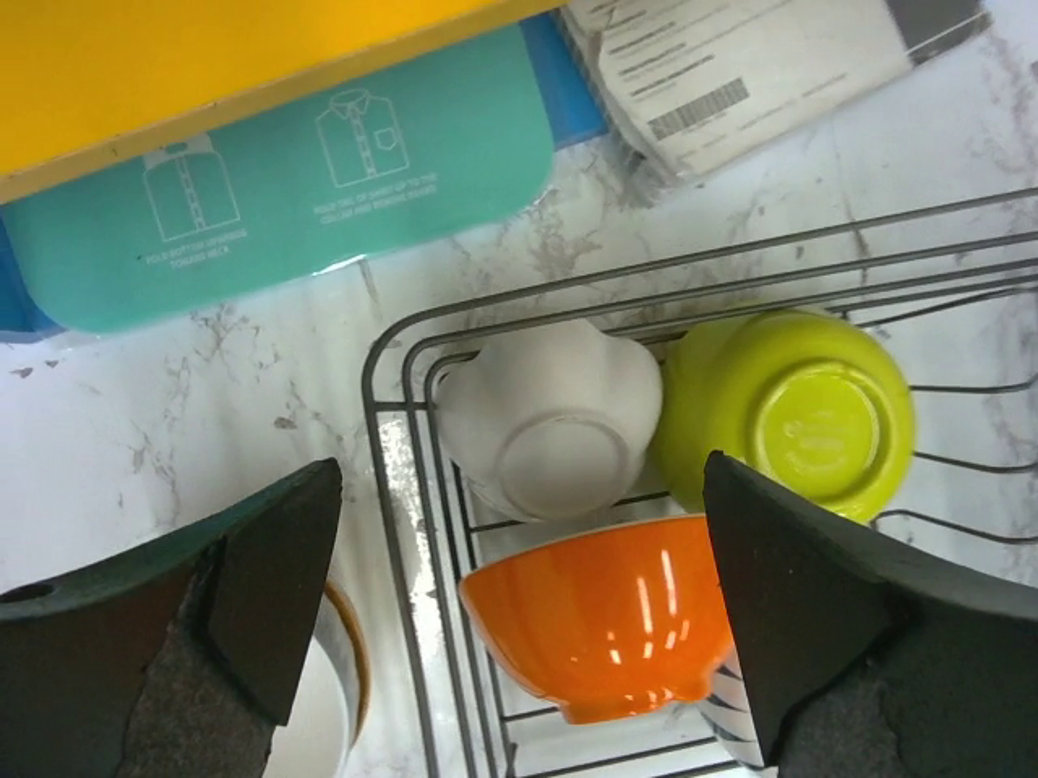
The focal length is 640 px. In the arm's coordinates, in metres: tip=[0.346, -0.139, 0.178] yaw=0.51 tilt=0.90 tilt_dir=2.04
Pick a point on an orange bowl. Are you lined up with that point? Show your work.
Orange bowl: at (607, 623)
Going straight down, the gripper lands at: (513, 445)
Error right in the picture: about 0.030 m
Error up in the picture: about -0.056 m
Picture right, in the arm's axes = (cos(yaw), sin(yaw)) = (cos(0.51), sin(0.51)) = (0.873, 0.488)
Picture up, in the arm's axes = (-sin(yaw), cos(yaw)) = (-0.488, 0.873)
Move = error right * picture right + error up * picture up = 0.030 * (0.873, 0.488) + (-0.056) * (-0.488, 0.873) = (0.054, -0.034) m
Goal = tip + move = (0.346, -0.139) + (0.054, -0.034) = (0.400, -0.173) m
Length of the move = sqrt(0.054^2 + (-0.034)^2) = 0.064 m
Lined up (within 0.02 m)? 0.064 >= 0.02, so no
